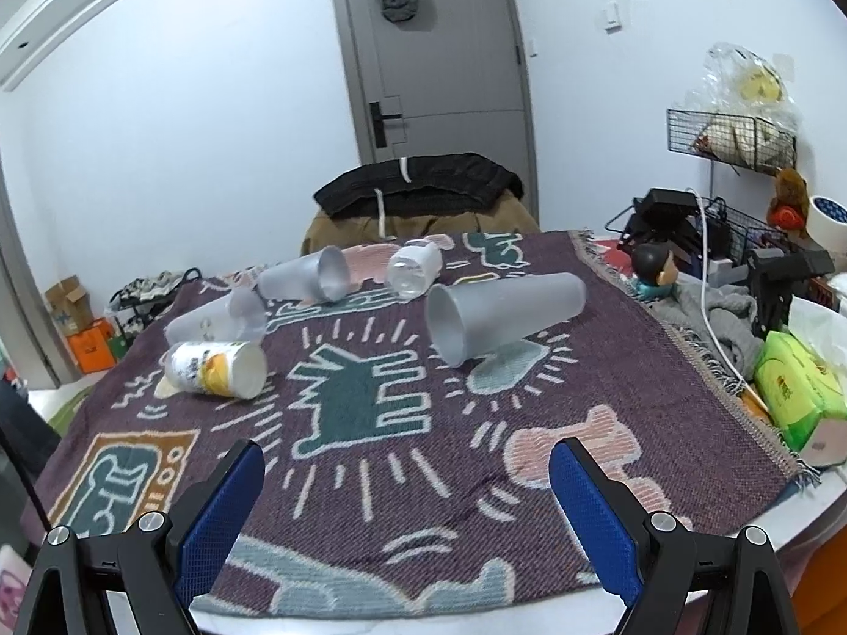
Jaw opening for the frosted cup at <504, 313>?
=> 7.1 centimeters
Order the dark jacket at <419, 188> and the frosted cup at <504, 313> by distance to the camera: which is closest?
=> the frosted cup
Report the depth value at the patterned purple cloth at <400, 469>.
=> 29.2 centimeters
